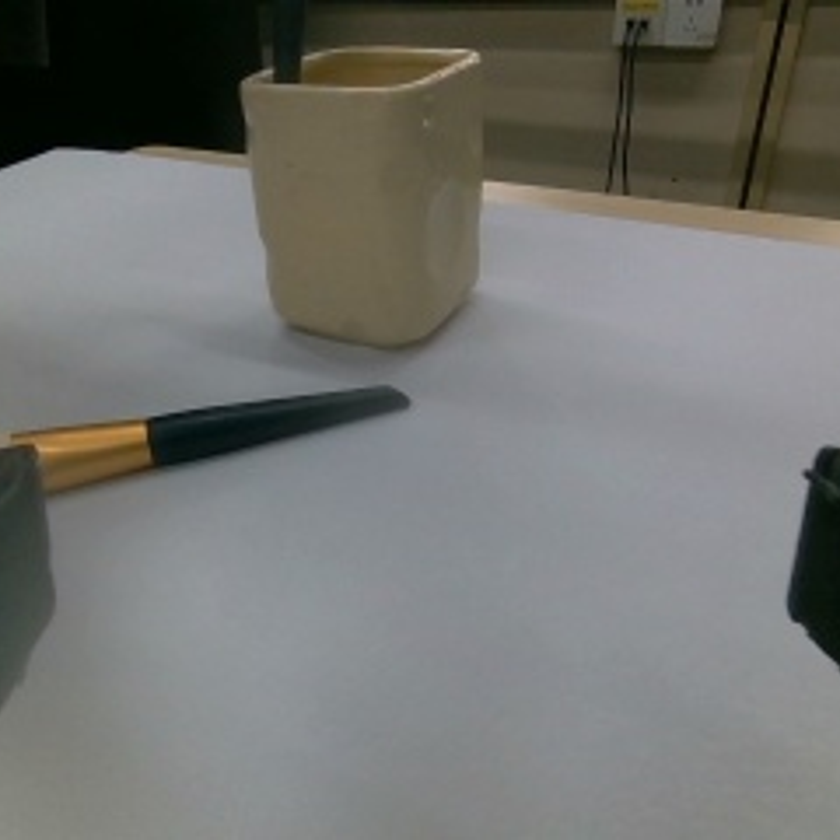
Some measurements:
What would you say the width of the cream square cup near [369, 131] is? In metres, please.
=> Something like 0.097 metres.
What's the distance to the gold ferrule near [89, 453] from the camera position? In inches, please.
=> About 10.4 inches.
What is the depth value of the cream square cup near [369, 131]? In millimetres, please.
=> About 275 millimetres from the camera.
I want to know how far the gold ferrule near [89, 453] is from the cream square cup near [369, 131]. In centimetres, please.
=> Straight line: 15.2 centimetres.
